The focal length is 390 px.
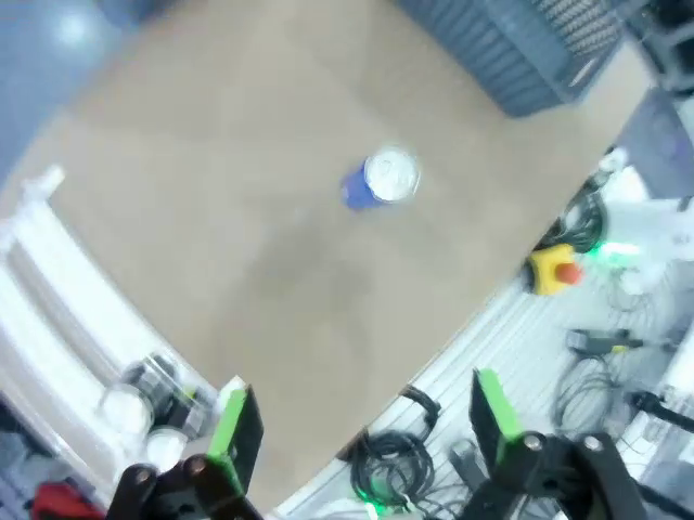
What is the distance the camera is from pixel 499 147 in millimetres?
497

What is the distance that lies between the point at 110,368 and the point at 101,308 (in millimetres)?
79

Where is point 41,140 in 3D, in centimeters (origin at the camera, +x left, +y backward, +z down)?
(40.2, -38.7, -16.6)

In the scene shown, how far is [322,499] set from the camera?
0.621m

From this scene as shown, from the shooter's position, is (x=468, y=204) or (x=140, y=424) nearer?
(x=140, y=424)

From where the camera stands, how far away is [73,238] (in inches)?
16.03

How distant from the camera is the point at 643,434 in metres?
0.649

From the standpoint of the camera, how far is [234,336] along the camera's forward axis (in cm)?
45.6

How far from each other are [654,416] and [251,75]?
101.0 cm

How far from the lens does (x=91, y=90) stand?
1.297ft

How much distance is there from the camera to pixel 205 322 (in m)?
0.448

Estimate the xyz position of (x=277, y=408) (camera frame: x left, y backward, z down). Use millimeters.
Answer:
(89, -471, 181)

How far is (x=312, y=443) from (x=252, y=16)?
561 millimetres

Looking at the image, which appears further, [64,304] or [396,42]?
[396,42]

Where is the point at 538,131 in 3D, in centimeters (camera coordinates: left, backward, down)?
(-27.8, -50.6, -19.7)

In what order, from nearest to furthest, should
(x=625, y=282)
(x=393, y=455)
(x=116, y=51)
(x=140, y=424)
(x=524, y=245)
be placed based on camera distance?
(x=140, y=424) → (x=116, y=51) → (x=524, y=245) → (x=393, y=455) → (x=625, y=282)

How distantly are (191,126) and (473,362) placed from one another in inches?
23.11

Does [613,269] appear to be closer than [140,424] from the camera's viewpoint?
No

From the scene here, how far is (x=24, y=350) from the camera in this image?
1.299 feet

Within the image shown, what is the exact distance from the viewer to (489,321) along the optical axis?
2.198ft

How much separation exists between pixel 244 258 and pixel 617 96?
668 mm

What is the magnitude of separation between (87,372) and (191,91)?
37.9 centimetres

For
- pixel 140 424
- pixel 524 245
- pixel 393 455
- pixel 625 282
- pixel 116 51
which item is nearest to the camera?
pixel 140 424
